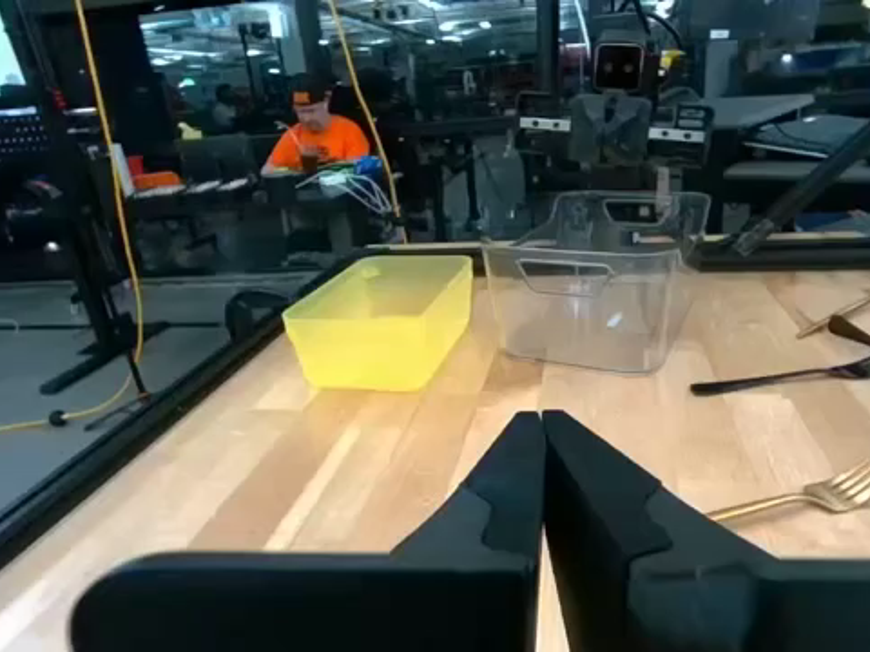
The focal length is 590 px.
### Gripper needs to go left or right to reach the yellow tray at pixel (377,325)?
Left.

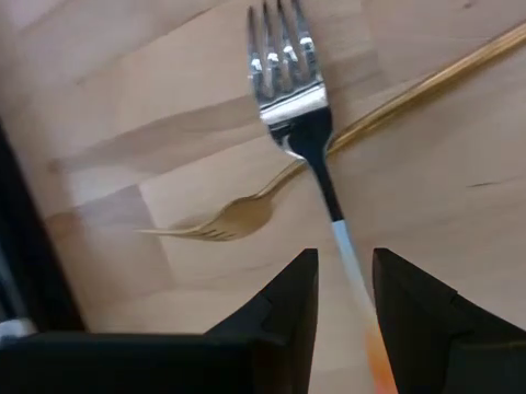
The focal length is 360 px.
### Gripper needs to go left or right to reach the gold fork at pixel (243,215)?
Left.

